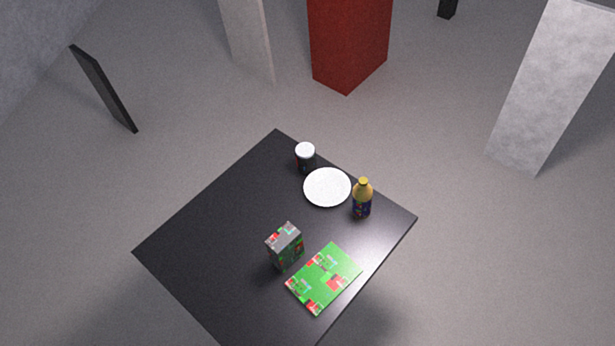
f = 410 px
Comparing the box @ <285, 246> and the plate @ <327, 187>, the more distant object is the plate.
Comparing the book @ <323, 279> and point <313, 168>, the more distant object is point <313, 168>.
Comparing point <342, 174> and point <303, 300>, the more distant object is point <342, 174>.
Comparing point <613, 40> and the bottle @ <362, 199>, the more distant object is point <613, 40>.
Comparing point <316, 283> and point <357, 303>, the more distant object is point <357, 303>.
The range from the camera to point <196, 248> is 4.7 ft.
A string stretched from the box @ <285, 246> to the bottle @ <362, 199> would measure 1.0 ft.
The vector from point <303, 300> to point <613, 40> has a length of 5.4 ft.
